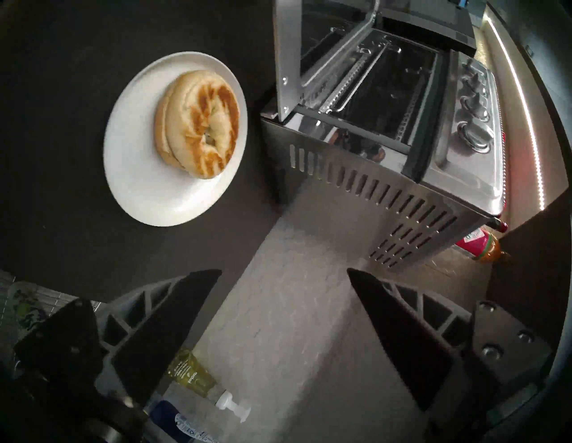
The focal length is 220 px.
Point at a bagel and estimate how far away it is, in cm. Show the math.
Position in the image: (197, 124)
Edges: (186, 171), (208, 70)
Apparent size = sqrt((208 - 186)^2 + (171 - 70)^2) = 103 px
Real size: about 9.6 cm
Depth = focal length * real size / apparent size = 220 * 9.6 / 103 = 20.5 cm
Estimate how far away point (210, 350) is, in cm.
49.7
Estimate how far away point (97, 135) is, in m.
0.15
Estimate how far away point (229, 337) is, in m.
0.51
